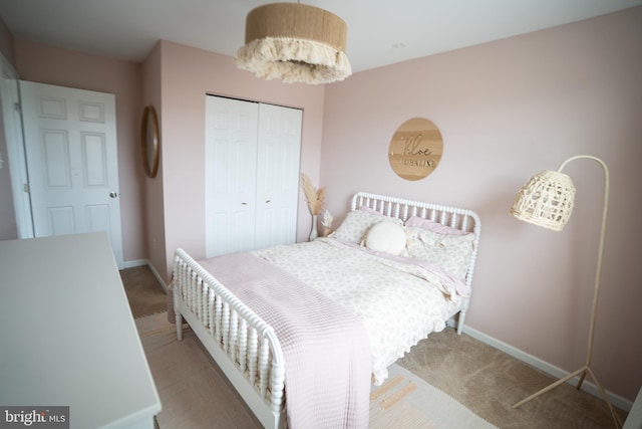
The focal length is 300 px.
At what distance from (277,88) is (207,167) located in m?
1.25

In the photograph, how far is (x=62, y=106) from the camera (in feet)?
10.4

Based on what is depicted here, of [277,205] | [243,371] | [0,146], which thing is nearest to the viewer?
[243,371]

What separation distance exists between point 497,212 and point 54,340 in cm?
279

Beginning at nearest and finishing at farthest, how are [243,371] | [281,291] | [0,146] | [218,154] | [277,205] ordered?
[243,371] → [281,291] → [0,146] → [218,154] → [277,205]

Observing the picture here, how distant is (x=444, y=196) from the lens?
111 inches

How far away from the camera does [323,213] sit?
4.14 meters

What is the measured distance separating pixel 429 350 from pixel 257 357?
166cm

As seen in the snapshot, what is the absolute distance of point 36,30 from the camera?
2676mm

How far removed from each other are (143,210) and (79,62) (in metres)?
1.74

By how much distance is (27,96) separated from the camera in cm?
298

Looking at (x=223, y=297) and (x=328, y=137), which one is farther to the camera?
(x=328, y=137)

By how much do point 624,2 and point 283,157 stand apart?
10.2ft

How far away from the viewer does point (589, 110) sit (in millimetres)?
2031

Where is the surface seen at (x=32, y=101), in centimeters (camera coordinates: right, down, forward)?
(-290, -113, 302)

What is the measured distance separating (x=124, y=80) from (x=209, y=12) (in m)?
2.01

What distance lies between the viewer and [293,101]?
12.2ft

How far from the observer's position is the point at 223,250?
139 inches

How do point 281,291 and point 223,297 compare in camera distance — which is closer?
point 223,297

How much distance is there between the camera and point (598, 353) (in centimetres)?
208

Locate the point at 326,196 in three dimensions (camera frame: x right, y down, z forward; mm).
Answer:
(75, -245, 4082)

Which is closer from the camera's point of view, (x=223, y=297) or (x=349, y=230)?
(x=223, y=297)

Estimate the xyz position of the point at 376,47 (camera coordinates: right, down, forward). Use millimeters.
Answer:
(504, -1506, 2717)
